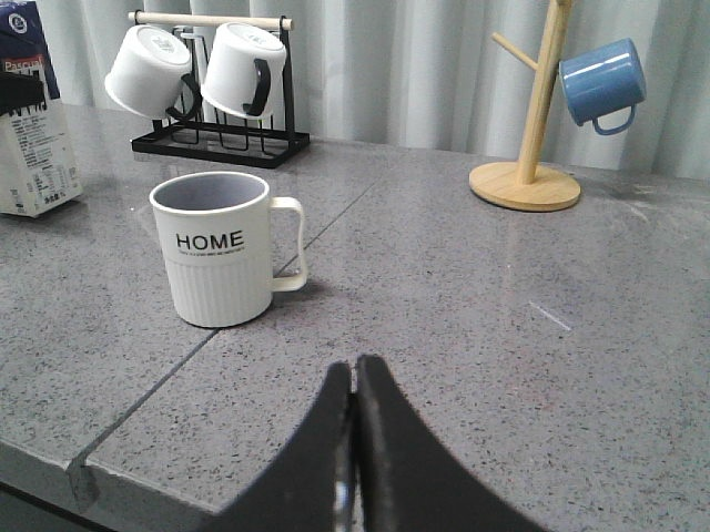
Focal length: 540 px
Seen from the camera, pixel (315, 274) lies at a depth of 480 mm.
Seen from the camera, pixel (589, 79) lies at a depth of 553 mm.
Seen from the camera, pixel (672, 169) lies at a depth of 733 mm.
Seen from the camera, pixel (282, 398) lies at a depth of 342 mm.
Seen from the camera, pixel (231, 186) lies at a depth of 420 mm.
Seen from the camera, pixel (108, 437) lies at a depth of 313 mm.
